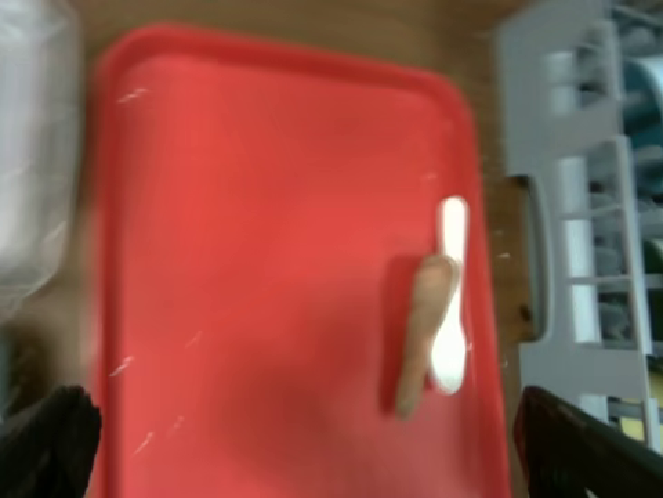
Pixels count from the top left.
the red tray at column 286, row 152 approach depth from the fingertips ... 263mm
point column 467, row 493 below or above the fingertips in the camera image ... below
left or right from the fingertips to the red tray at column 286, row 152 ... left
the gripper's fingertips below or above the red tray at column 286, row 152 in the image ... below
